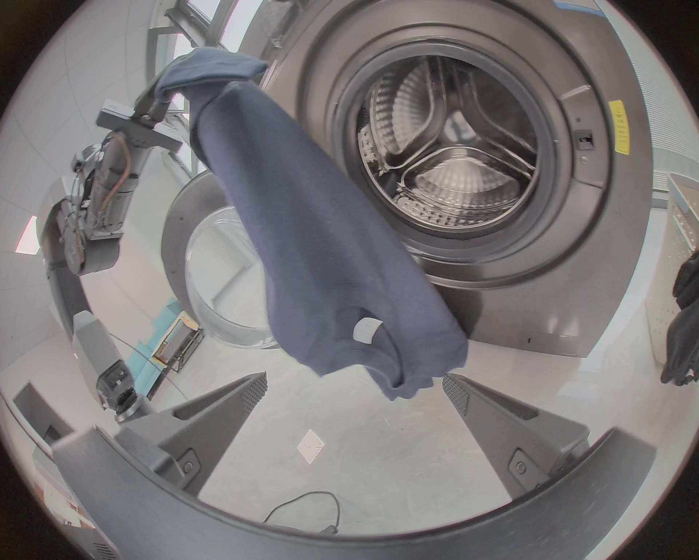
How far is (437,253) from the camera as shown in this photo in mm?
324

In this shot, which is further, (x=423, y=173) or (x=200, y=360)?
(x=200, y=360)

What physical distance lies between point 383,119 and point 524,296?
55.2cm

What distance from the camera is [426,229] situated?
1.203ft

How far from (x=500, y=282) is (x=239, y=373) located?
134.5cm

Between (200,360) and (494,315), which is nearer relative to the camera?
(494,315)

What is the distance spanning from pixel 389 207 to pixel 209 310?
1.552ft

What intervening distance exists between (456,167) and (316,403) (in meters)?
0.87

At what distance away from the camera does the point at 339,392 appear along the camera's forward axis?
585 mm

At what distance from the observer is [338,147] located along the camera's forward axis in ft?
0.88

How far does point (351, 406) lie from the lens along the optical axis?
0.53 metres

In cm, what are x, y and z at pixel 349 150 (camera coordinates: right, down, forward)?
(-0.1, -22.3, 29.0)

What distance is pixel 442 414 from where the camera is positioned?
376mm

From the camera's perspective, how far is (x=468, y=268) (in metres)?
0.30

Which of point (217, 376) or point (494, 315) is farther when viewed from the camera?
point (217, 376)

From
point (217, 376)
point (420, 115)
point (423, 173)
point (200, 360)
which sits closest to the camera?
point (420, 115)

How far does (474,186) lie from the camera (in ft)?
1.40

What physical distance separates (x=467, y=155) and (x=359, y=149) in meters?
0.29

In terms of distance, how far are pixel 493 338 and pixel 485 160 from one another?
446 mm

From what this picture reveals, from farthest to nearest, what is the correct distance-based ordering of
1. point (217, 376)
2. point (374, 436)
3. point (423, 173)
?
1. point (217, 376)
2. point (423, 173)
3. point (374, 436)

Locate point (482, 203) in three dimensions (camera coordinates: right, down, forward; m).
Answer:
(0.356, -0.204, 0.424)

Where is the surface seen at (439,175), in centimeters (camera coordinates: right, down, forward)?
(25.6, -29.8, 46.9)

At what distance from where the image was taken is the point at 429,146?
1.367 ft
